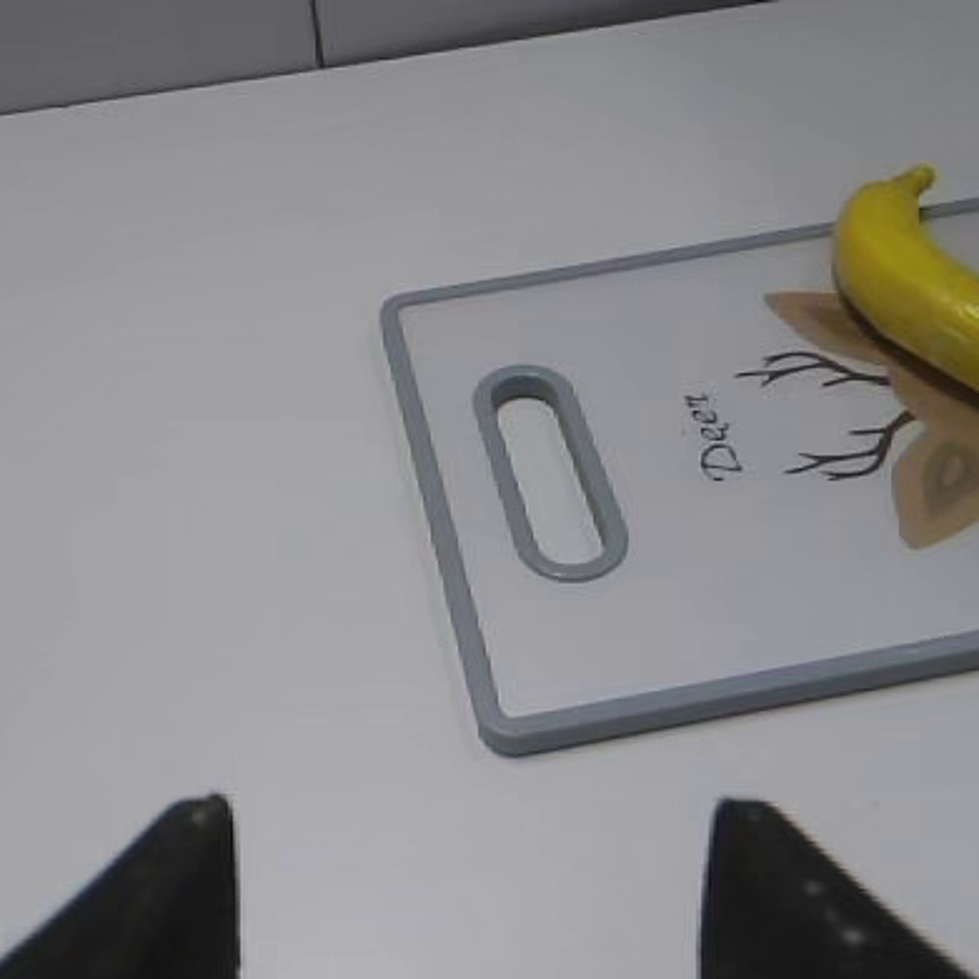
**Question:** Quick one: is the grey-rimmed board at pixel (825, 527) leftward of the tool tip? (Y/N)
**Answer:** N

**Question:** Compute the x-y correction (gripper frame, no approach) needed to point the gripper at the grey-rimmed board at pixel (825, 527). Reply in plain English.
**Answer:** To center the grey-rimmed board at pixel (825, 527) on the tool axis, the gripper moves 128 mm to the right and 65 mm down.

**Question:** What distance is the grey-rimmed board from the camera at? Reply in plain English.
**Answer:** From the lens, the grey-rimmed board is about 429 mm away.

